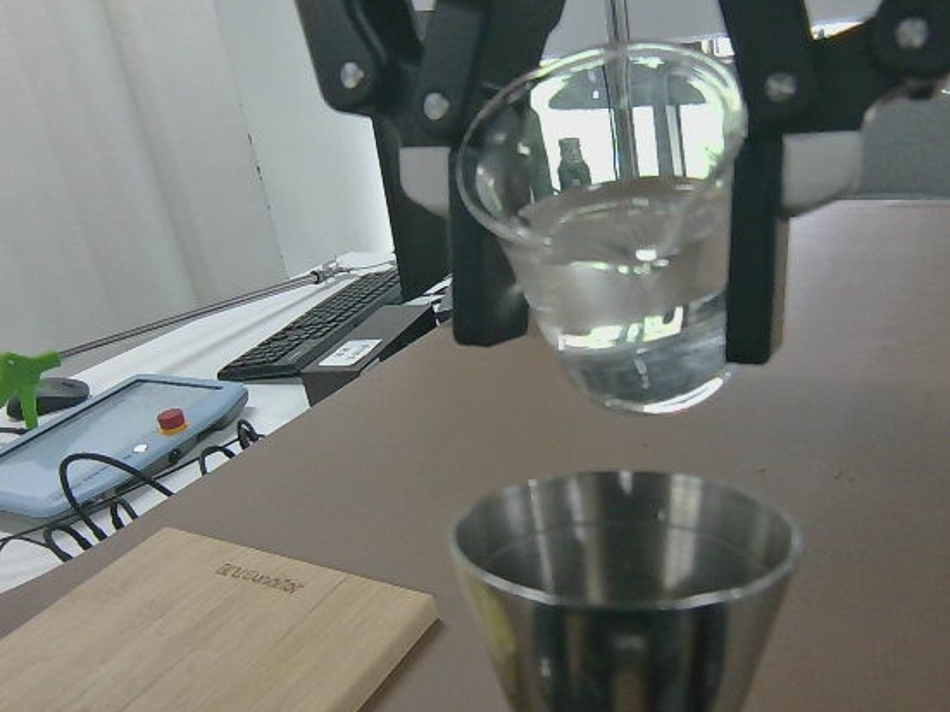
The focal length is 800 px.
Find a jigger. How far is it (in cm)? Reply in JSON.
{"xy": [623, 590], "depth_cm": 26.5}
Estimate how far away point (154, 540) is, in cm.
56.4
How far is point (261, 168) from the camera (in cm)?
226.4
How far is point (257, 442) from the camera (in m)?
0.725
